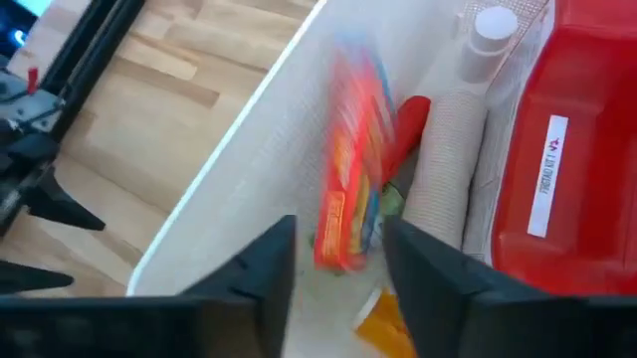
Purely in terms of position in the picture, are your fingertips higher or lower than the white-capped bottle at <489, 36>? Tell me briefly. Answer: In the picture, the fingertips appear lower than the white-capped bottle at <489, 36>.
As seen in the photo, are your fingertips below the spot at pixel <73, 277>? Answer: No.
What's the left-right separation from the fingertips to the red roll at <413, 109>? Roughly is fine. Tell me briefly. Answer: Approximately 7 centimeters right.
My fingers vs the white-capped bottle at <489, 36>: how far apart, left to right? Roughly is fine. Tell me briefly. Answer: 13 centimeters right.
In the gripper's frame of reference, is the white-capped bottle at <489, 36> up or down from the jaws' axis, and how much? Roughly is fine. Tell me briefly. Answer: You'd move 7 centimeters up.
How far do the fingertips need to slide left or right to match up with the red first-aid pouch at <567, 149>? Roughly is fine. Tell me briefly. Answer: For the red first-aid pouch at <567, 149>: 12 centimeters right.
